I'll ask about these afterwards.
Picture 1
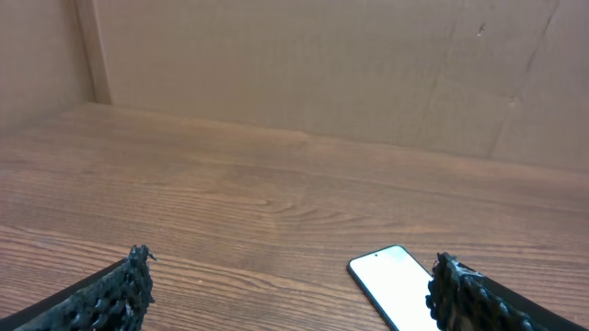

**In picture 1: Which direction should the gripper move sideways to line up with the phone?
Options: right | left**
right

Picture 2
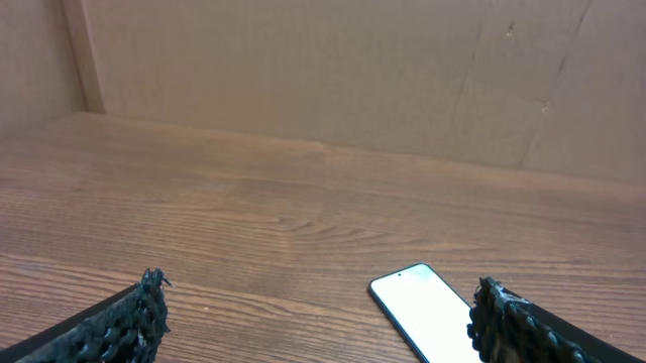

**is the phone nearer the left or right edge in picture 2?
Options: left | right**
right

